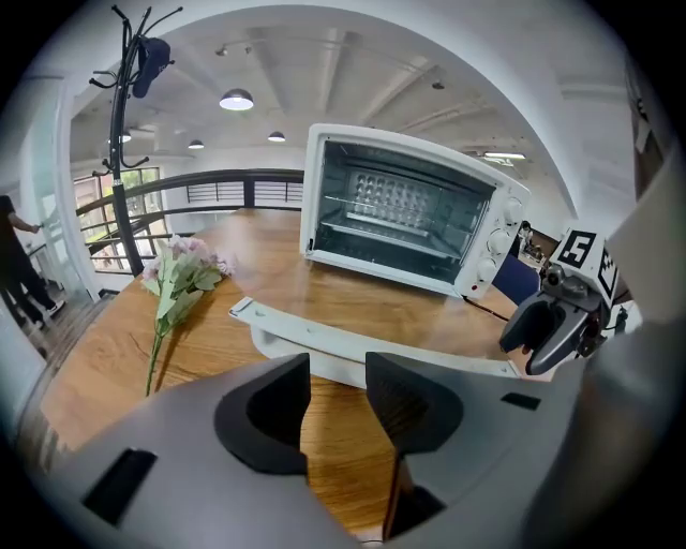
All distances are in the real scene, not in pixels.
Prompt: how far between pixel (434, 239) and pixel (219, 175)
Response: 1115 millimeters

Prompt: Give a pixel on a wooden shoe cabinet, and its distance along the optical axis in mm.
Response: I can't tell, because I don't see any wooden shoe cabinet.

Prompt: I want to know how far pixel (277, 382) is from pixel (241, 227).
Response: 566 millimeters

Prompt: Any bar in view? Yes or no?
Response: yes

